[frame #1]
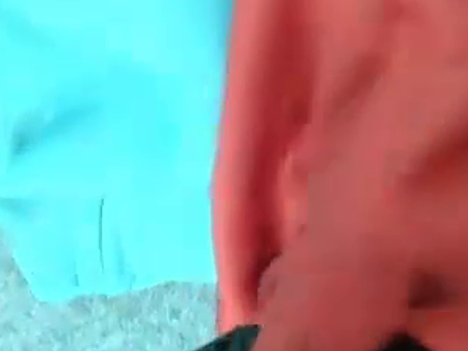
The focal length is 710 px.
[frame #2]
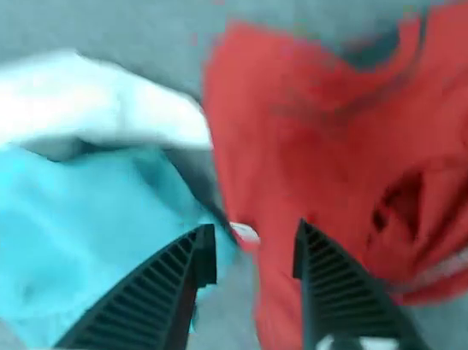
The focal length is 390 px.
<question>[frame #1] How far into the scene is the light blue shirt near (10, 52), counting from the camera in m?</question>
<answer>about 0.183 meters</answer>
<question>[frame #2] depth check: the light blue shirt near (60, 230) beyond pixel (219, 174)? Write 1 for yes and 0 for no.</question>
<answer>0</answer>
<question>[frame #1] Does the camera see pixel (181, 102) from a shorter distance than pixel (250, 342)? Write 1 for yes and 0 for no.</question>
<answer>0</answer>
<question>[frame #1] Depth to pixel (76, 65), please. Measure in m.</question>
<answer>about 0.183 meters</answer>
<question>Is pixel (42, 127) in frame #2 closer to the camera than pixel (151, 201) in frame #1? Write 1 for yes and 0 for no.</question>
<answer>0</answer>
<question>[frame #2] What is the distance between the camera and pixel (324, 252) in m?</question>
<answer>about 0.112 meters</answer>
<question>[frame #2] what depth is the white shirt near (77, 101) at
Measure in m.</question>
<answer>about 0.258 meters</answer>
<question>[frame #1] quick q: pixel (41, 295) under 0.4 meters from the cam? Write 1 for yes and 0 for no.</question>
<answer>1</answer>
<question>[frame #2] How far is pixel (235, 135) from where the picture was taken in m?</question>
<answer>about 0.280 meters</answer>
